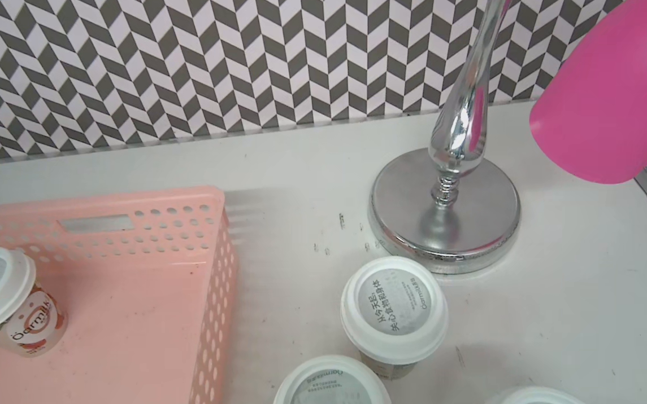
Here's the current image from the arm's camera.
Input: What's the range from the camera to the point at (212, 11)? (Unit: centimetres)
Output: Around 42.8 cm.
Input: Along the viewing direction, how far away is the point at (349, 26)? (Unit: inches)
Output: Around 17.8 in.
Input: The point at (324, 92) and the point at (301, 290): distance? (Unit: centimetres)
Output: Around 25.8 cm.
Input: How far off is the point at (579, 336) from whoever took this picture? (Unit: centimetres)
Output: Around 31.3 cm.
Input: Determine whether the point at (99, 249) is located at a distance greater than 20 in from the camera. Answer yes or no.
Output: No.
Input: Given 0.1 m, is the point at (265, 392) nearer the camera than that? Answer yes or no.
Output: No.
